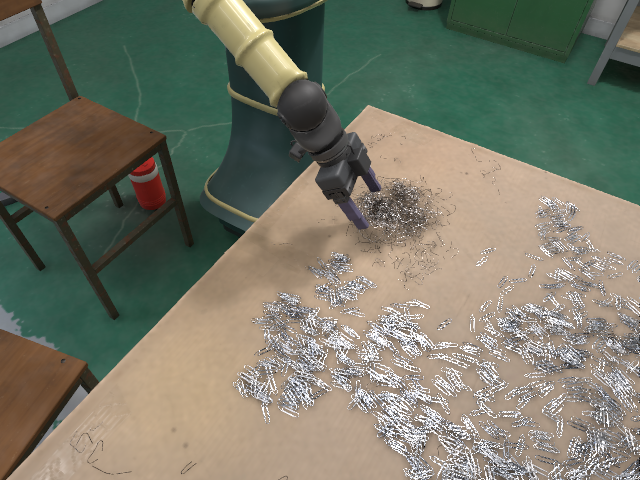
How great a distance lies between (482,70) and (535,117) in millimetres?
473

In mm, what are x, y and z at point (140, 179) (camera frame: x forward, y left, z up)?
(1824, 684, 230)

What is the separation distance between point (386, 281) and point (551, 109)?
2.13m

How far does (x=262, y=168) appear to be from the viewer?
5.187ft

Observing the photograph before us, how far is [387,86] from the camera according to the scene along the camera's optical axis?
2596mm

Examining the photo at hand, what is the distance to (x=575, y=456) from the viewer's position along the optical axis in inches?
25.85

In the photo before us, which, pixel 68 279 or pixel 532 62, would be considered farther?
pixel 532 62

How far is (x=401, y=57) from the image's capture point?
2795mm

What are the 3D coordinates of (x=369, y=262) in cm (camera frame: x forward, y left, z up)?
(86.2, -8.9, -4.1)

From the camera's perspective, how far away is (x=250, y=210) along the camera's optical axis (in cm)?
159.5

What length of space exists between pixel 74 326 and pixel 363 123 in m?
1.19

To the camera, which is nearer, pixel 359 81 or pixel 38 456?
pixel 38 456

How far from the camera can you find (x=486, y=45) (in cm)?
291.3

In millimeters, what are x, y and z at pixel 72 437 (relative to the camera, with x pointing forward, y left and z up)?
(655, 338, -270)

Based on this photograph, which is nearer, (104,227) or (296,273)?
(296,273)

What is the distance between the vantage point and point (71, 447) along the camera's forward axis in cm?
64.7

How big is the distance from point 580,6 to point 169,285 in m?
2.54

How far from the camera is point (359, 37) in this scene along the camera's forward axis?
2.94m

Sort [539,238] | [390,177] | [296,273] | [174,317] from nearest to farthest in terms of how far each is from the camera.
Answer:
[174,317]
[296,273]
[539,238]
[390,177]

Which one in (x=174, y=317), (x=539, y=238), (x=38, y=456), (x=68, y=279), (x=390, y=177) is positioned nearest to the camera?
(x=38, y=456)

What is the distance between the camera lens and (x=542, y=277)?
851mm

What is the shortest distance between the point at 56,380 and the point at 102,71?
215.5 centimetres

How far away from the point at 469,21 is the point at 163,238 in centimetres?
228.1
